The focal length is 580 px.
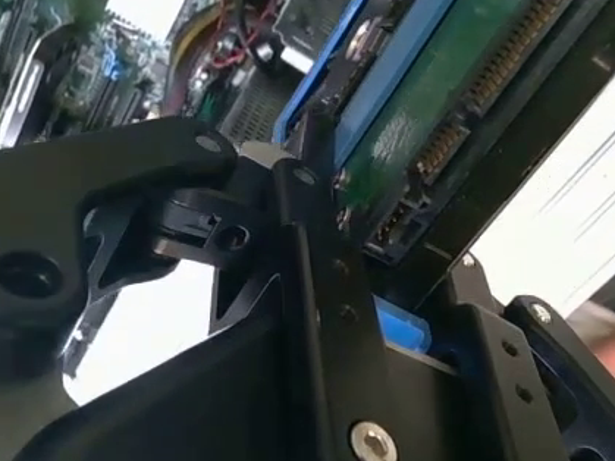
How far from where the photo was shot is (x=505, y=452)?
0.077 m

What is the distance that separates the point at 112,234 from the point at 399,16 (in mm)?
89

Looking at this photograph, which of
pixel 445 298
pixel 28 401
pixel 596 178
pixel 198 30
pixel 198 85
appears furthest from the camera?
pixel 596 178

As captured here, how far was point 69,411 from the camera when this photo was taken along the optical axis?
67mm

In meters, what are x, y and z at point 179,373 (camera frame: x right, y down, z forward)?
(-0.016, 0.018, 0.075)

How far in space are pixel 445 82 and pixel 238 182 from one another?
0.044 m

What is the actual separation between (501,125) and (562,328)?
45 millimetres

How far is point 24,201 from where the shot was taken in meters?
0.078

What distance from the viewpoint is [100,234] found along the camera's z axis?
0.316 ft

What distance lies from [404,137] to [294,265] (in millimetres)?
41

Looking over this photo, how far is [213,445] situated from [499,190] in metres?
0.069

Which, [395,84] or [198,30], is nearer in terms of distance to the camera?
[395,84]

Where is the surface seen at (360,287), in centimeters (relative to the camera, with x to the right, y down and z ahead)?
(0.8, 0.9, 9.2)

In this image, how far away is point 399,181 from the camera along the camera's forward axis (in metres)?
0.111

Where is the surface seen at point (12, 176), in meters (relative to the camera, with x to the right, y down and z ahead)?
(-0.040, -0.007, 0.081)

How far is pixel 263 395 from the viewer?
77mm

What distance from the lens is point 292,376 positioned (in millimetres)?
77

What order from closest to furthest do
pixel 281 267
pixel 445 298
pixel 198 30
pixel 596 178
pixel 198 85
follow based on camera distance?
pixel 281 267 < pixel 445 298 < pixel 198 30 < pixel 198 85 < pixel 596 178

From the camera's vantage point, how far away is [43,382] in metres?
0.071

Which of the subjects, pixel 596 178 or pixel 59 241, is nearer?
pixel 59 241

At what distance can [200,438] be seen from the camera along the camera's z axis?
68mm

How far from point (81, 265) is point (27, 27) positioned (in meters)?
0.426
